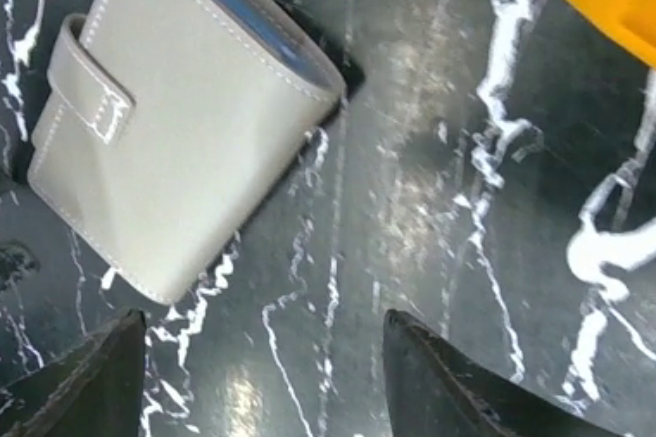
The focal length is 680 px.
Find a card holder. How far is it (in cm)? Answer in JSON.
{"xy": [192, 90], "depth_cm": 19.4}
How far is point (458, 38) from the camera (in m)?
0.169
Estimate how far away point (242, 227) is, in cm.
22.8
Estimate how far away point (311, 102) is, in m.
0.180
